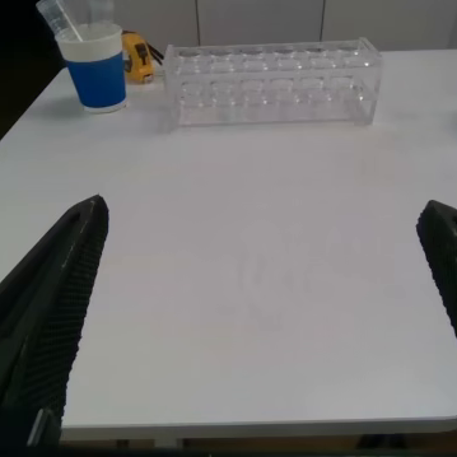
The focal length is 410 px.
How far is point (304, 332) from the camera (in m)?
0.26
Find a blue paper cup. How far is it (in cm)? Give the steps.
Pixel: (92, 55)
Endpoints: (71, 78), (123, 60)
Size in pixels = √((123 - 71)² + (78 - 60)²) = 55 px
Physical size ≈ 6.6 cm
Depth = focal length · physical size / size in pixels = 410 · 6.6 / 55 = 49.2 cm
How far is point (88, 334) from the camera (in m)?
0.27
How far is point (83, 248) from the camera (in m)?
0.10
